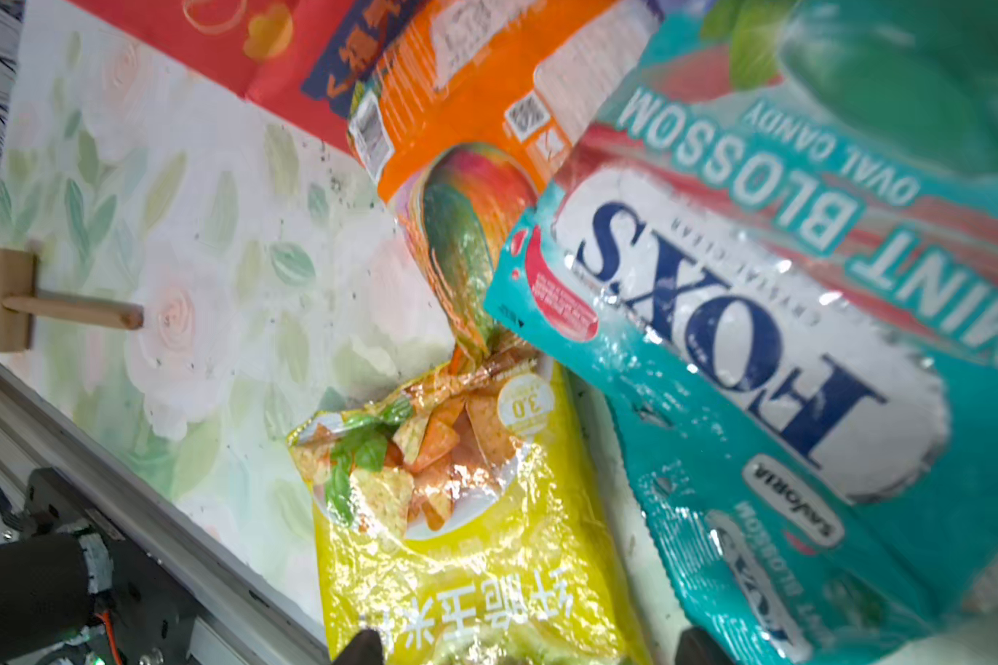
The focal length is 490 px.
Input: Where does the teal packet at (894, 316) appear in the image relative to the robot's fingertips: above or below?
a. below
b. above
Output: b.
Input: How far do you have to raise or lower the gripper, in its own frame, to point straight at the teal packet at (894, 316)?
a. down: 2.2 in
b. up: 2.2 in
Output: b.
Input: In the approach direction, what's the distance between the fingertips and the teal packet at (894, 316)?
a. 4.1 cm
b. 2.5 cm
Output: b.
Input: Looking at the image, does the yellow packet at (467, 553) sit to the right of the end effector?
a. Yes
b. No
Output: b.
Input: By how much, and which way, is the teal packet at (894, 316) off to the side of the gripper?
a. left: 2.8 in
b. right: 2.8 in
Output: b.
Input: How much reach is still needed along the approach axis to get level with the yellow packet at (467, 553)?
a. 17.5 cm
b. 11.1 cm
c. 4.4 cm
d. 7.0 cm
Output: d.
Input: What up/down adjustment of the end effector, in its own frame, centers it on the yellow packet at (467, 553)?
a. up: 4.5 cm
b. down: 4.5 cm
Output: b.
